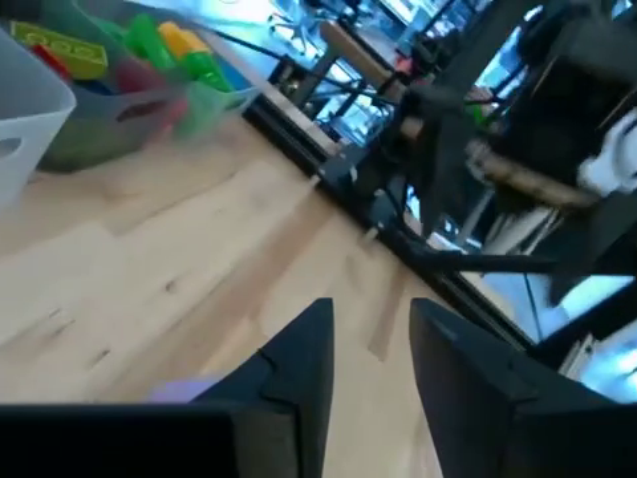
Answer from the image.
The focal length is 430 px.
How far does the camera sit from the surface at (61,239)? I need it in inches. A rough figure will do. 11
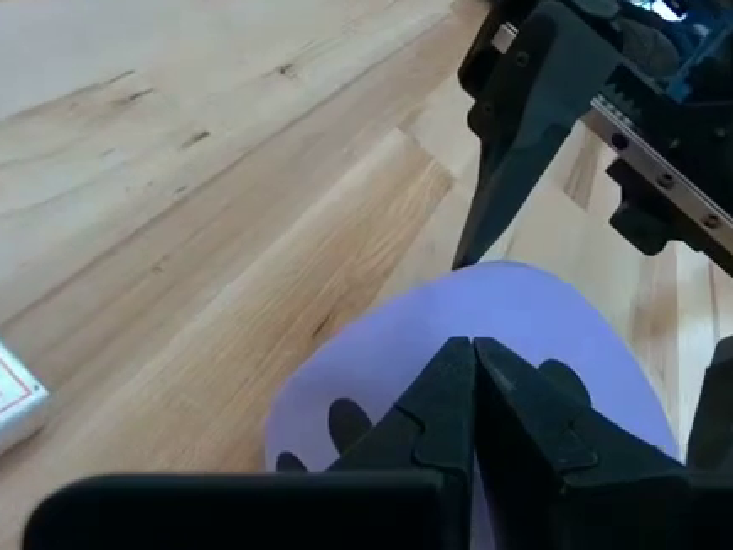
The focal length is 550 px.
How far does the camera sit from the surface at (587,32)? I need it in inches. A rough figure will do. 6
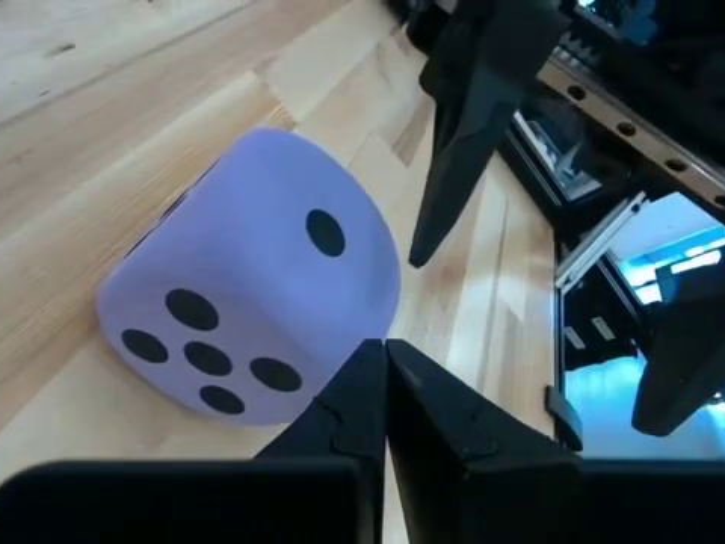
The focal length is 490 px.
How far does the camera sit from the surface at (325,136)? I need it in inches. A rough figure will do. 13
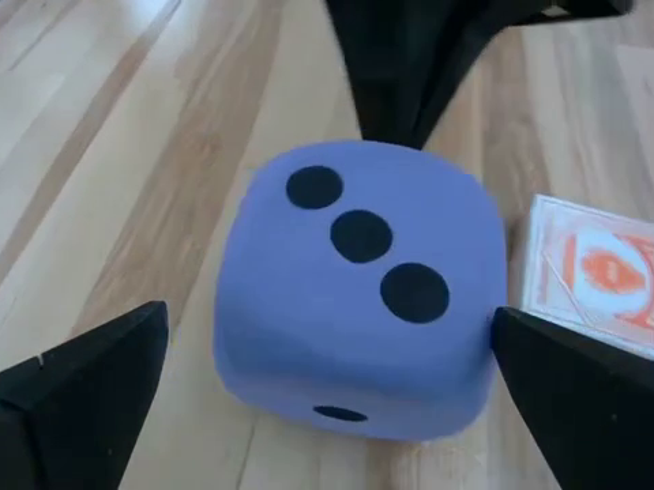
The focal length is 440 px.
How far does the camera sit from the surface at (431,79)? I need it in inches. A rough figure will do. 6
